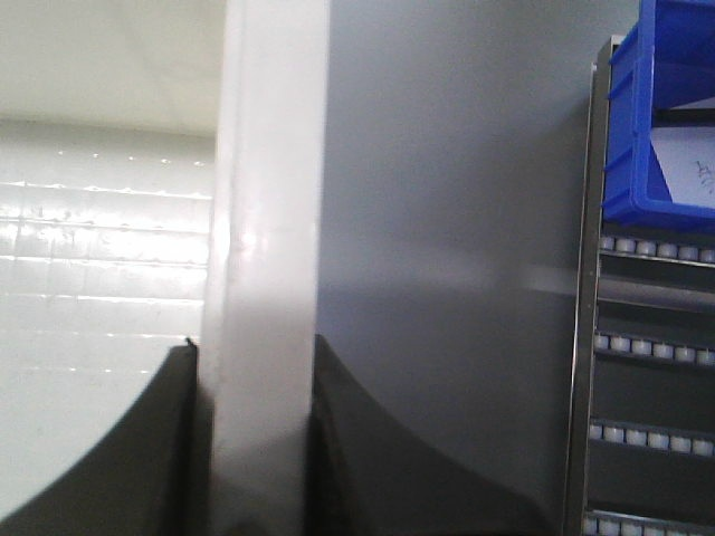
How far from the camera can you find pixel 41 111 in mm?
280

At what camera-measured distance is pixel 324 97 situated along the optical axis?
95mm

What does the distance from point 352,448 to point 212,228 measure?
0.144 ft

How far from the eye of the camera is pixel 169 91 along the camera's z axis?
243 millimetres

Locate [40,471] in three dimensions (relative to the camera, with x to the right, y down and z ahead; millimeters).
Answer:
(-153, 108, 270)

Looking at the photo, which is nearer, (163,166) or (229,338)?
(229,338)

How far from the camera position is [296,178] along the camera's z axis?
9.1 centimetres

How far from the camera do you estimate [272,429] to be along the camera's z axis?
8.6 cm

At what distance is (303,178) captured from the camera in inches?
3.61

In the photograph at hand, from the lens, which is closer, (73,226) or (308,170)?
(308,170)

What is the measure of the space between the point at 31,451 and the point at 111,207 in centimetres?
12.6

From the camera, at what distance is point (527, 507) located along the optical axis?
6.3 cm

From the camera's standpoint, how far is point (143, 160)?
294 mm

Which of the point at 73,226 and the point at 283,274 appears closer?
the point at 283,274

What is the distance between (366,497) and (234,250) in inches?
1.74

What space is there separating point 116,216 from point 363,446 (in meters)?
0.254

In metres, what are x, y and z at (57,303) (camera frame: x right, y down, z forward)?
(-0.151, 0.027, 0.283)
